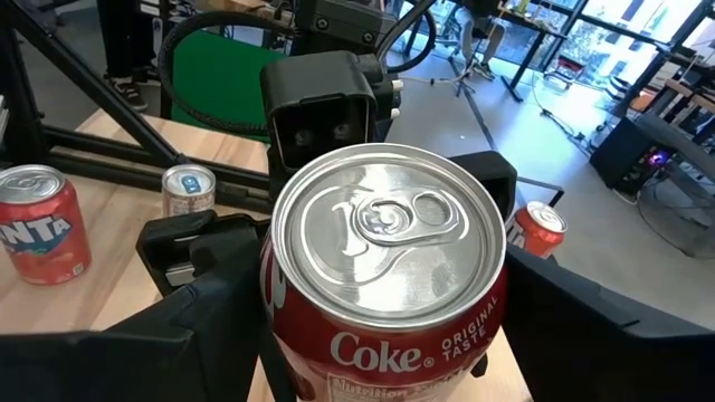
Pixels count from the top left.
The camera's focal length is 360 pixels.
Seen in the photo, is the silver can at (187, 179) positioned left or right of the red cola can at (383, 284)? left
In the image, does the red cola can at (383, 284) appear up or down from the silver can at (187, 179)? down
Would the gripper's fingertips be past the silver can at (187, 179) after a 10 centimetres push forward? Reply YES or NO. NO
